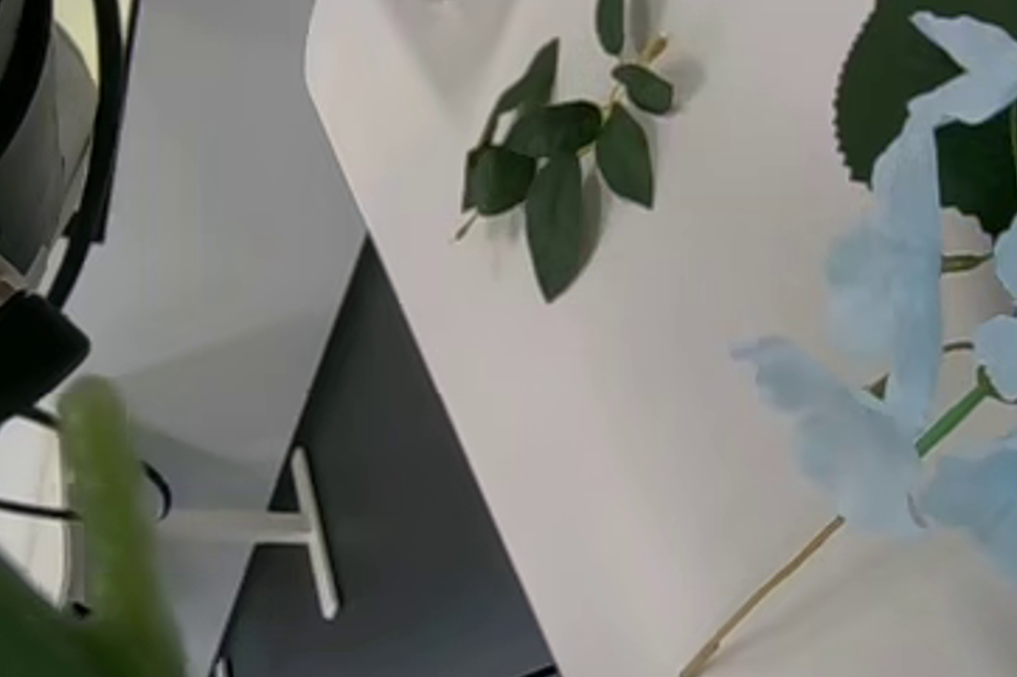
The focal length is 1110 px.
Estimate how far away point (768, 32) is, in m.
0.430
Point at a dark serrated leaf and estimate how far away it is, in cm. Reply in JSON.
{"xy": [554, 214], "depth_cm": 54.9}
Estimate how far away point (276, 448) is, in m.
3.479
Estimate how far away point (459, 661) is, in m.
2.404
